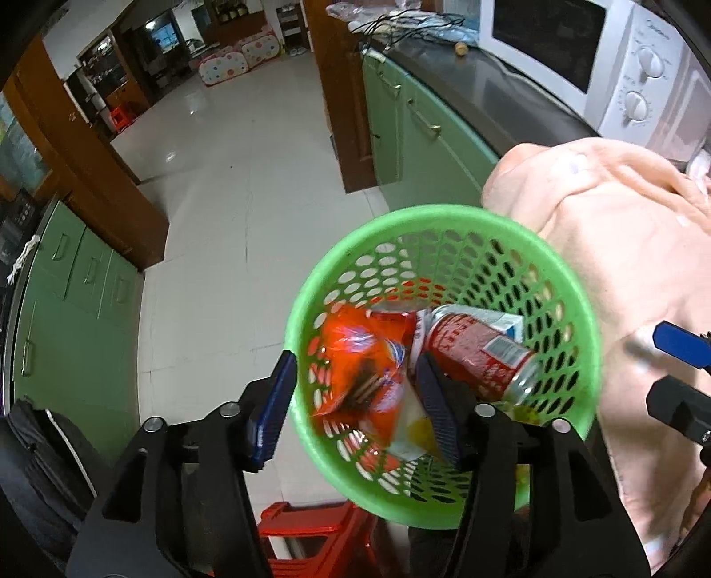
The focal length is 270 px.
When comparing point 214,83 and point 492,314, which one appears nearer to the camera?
point 492,314

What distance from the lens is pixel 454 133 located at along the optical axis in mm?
346

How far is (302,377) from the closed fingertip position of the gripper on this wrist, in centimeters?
8.0

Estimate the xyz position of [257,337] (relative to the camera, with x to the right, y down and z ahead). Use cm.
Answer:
(-38.2, 19.2, 97.3)

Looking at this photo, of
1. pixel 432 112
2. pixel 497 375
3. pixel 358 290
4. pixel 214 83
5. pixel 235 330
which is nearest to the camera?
pixel 497 375

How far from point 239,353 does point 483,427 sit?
103.3cm

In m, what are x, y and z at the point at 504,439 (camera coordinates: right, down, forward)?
(0.040, 0.042, 0.059)

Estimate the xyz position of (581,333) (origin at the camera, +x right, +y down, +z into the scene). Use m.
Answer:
(0.194, 0.040, 0.177)

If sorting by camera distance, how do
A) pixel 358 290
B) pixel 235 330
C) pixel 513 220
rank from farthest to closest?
pixel 235 330, pixel 358 290, pixel 513 220

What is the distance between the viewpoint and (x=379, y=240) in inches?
9.51

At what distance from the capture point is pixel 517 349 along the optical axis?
0.661 ft

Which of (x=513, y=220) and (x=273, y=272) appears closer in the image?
(x=513, y=220)

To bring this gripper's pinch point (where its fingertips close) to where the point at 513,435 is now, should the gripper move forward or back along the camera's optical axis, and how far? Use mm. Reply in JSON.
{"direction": "back", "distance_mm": 70}

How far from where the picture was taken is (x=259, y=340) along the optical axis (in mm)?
968

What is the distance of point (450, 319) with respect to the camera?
0.26m

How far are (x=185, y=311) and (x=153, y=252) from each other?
434 millimetres

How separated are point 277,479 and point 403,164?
107.3cm

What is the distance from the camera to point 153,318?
1.05 m

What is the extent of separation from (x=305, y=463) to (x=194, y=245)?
1138 mm

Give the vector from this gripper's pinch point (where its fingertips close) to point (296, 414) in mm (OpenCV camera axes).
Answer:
(-43, 54, 42)

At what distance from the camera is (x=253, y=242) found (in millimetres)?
1172

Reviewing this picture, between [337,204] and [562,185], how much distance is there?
3.593 feet

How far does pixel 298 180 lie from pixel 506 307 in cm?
128.0

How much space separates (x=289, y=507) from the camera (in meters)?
0.69

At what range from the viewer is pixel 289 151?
1453 millimetres

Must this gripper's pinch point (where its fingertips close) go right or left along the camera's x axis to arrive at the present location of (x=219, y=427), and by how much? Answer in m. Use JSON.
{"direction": "left", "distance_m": 0.039}
